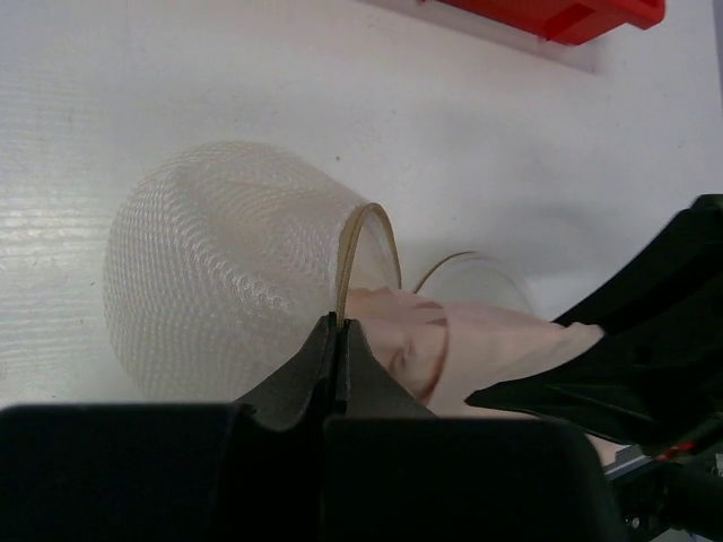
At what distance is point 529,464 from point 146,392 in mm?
259

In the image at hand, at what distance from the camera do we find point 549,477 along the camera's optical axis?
0.030m

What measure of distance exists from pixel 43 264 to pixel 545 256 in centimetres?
38.4

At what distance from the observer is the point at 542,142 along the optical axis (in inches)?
16.46

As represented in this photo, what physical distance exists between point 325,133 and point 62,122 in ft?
0.511

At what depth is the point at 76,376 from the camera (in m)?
0.231

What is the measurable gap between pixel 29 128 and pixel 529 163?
37.5cm

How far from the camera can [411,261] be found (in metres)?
0.338

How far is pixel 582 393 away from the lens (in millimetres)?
193

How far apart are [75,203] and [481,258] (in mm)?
291

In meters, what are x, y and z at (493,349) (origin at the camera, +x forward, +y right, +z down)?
(0.172, 0.052, 0.029)

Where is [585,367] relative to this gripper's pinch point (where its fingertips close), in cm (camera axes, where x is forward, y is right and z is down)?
(3.0, 9.8, 2.1)

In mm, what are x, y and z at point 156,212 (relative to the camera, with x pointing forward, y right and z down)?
(251, -116, -35)

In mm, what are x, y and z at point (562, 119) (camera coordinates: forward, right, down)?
(434, 200, -153)

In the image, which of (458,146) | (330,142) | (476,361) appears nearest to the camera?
(476,361)

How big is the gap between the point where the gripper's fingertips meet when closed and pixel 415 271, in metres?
0.197

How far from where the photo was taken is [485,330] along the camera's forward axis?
6.79 inches

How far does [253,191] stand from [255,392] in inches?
8.41

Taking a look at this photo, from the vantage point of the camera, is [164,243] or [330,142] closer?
[164,243]

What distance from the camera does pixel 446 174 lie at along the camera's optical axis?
35.9 centimetres

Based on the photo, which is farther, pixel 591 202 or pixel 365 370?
pixel 591 202

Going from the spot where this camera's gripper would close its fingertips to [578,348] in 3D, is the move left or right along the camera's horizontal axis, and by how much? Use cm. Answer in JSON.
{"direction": "right", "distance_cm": 9.6}

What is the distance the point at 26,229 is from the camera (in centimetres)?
22.4

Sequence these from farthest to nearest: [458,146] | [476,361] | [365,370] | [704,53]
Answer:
[704,53]
[458,146]
[476,361]
[365,370]

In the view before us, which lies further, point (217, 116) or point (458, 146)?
point (458, 146)

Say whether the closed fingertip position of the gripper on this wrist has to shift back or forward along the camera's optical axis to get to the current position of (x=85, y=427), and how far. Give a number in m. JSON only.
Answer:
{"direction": "back", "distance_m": 0.117}

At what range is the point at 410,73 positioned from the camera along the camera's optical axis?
0.347 m
